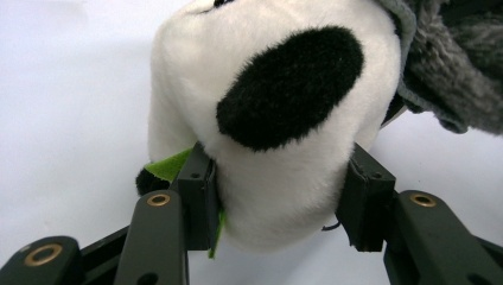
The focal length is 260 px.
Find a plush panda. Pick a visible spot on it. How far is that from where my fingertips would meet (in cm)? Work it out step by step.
Where the fingertips would meet: at (273, 159), depth ≈ 11.4 cm
Plush panda: at (279, 130), depth ≈ 7.4 cm
Forward = object depth - fingertip depth = 7.4 - 11.4 = -4.0 cm
Right of the fingertips ≈ -0.2 cm
Down from the fingertips ≈ -1.1 cm
Distance = sqrt(forward^2 + right^2 + down^2) = sqrt((-4.0)^2 + (-0.2)^2 + (-1.1)^2) = 4.2 cm
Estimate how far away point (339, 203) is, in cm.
8.7
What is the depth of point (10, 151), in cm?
15.0
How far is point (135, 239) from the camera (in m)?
0.056
